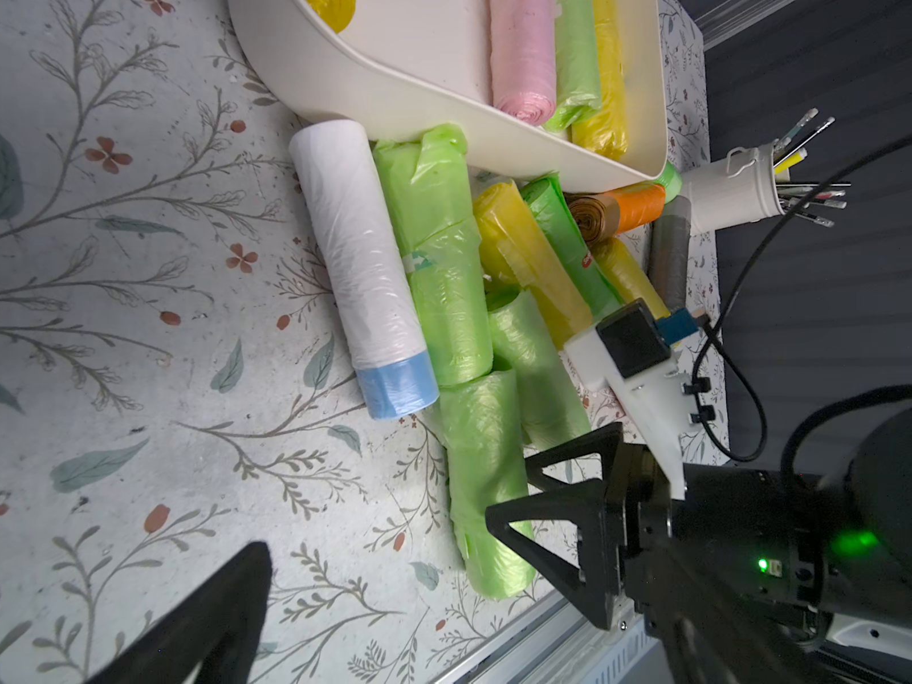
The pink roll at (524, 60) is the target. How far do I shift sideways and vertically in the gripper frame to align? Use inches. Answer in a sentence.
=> Aligning the claw with the pink roll at (524, 60) in the end effector's frame takes 2.0in to the right and 5.3in up.
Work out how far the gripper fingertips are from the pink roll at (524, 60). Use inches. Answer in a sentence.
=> From the end effector fingertips to the pink roll at (524, 60) it is 12.5in.
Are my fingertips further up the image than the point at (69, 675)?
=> Yes.
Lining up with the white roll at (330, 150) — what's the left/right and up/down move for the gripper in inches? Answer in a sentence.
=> Aligning the claw with the white roll at (330, 150) in the gripper's own frame takes 2.4in to the left and 3.2in up.
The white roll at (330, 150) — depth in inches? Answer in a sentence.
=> Looking through the camera, the white roll at (330, 150) is about 7.4in away.
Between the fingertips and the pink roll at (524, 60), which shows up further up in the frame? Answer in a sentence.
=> In the frame, the pink roll at (524, 60) appears further up.
